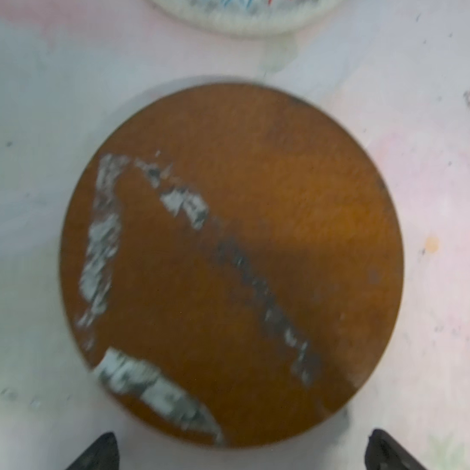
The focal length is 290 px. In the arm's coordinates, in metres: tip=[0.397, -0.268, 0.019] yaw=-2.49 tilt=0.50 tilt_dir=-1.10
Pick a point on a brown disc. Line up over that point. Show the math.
Brown disc: pixel (233, 252)
Going straight down, the gripper lands at: (239, 442)
Error right in the picture ≈ -0.002 m
Error up in the picture ≈ 0.057 m
Picture right, in the arm's axes = (cos(yaw), sin(yaw)) = (cos(-2.49), sin(-2.49)) = (-0.795, -0.606)
Picture up, in the arm's axes = (-sin(yaw), cos(yaw)) = (0.606, -0.795)
Move = error right * picture right + error up * picture up = -0.002 * (-0.795, -0.606) + 0.057 * (0.606, -0.795) = (0.036, -0.044) m
Goal = tip + move = (0.397, -0.268) + (0.036, -0.044) = (0.433, -0.312) m
Length of the move = sqrt(0.036^2 + (-0.044)^2) = 0.057 m
Lined up already (within 0.02 m)? 0.057 >= 0.02, so no
